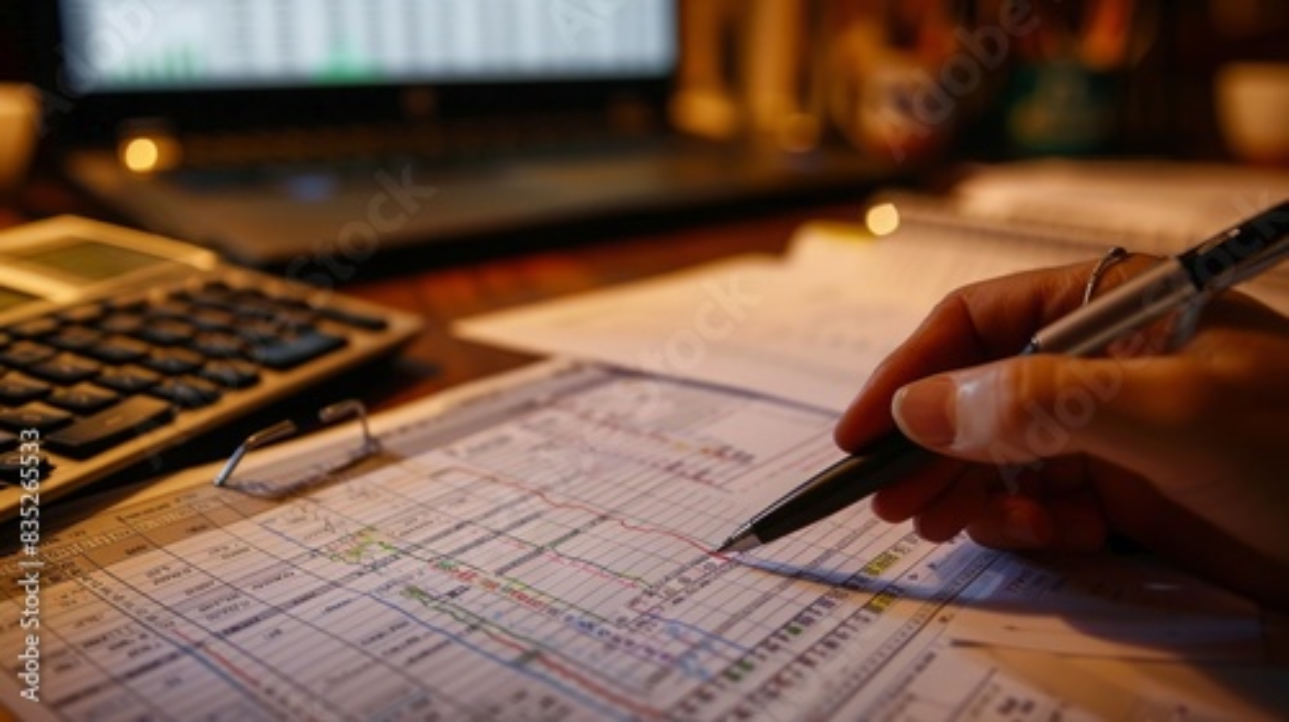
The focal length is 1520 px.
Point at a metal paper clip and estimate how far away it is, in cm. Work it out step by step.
Location: (308, 473)
Opposite edges: (215, 483), (369, 429)
Apparent size = sqrt((369 - 215)^2 + (483 - 429)^2) = 163 px
Physical size: about 4.7 cm
Depth = focal length * physical size / apparent size = 1520 * 4.7 / 163 = 43.8 cm
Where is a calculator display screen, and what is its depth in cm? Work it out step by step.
Location: (94, 261)
Opposite edges: (24, 259), (168, 261)
Apparent size = sqrt((168 - 24)^2 + (261 - 259)^2) = 144 px
Physical size: about 4.7 cm
Depth = focal length * physical size / apparent size = 1520 * 4.7 / 144 = 49.6 cm
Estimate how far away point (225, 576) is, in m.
0.36
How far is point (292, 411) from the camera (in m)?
0.45
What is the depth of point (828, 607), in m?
0.35
